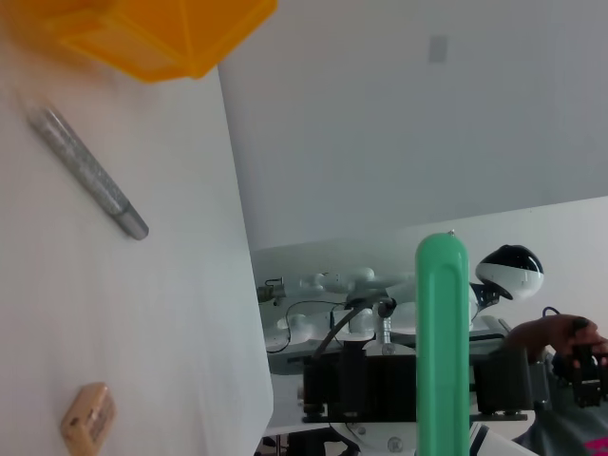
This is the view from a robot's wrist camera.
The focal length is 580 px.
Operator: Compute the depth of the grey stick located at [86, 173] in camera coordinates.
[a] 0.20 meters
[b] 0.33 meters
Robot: b
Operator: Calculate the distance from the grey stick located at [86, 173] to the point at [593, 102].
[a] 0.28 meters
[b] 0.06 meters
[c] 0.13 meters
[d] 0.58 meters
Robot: d
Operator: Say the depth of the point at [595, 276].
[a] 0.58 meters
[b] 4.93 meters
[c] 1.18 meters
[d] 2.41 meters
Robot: d
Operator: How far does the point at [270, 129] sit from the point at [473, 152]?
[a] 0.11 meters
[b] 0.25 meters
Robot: b
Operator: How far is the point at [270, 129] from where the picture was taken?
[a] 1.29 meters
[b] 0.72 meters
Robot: b
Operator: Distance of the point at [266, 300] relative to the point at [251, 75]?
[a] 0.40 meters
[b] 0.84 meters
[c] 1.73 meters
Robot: c
